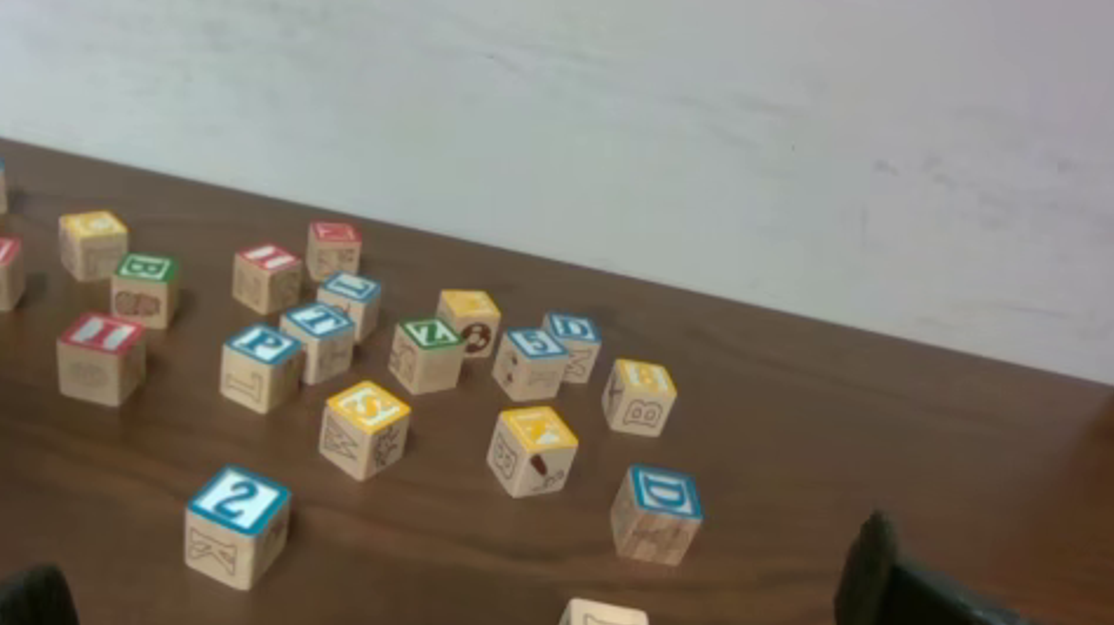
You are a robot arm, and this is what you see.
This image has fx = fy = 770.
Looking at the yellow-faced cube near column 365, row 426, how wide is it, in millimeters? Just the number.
44
